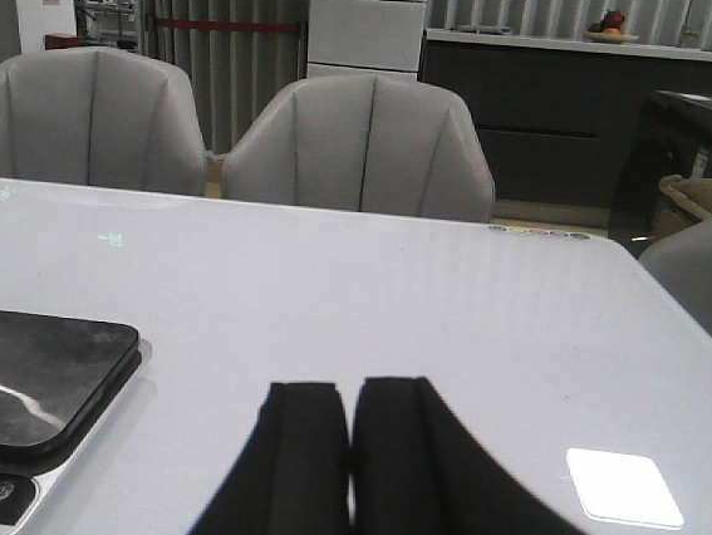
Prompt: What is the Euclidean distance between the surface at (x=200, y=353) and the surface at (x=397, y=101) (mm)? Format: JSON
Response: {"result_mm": 779}

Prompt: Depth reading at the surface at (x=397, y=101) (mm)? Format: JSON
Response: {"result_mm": 1151}

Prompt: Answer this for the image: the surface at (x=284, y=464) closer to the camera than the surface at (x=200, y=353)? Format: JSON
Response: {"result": true}

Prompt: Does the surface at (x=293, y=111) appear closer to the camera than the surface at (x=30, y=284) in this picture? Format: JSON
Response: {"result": false}

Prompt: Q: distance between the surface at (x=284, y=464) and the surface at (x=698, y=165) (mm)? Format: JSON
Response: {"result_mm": 1861}

